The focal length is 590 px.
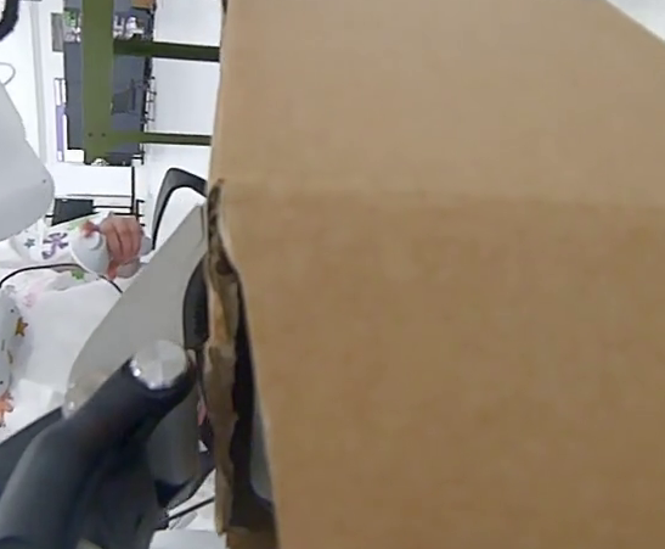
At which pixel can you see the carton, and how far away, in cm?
(523, 314), 6.1 cm

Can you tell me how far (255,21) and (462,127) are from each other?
0.138 feet

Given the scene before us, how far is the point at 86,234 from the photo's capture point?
0.899m

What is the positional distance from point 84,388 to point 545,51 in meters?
0.090

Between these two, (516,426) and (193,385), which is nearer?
(516,426)

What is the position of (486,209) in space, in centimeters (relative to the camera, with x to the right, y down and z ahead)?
(1.7, -0.7, 6.3)

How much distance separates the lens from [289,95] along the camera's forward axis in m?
0.076

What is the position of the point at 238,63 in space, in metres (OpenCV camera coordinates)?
(-0.013, -0.031, 0.081)

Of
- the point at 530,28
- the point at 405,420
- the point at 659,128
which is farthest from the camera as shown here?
the point at 530,28

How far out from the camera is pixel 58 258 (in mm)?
889

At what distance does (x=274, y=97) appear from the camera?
0.075 meters

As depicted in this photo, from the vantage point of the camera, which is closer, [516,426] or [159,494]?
[516,426]

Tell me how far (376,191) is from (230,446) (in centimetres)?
4.1

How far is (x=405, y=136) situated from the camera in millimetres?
71

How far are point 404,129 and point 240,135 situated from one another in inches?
0.82

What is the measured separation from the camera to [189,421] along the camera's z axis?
8.3 cm

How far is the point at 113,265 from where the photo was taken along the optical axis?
89.7 centimetres

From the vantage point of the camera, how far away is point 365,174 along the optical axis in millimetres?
64
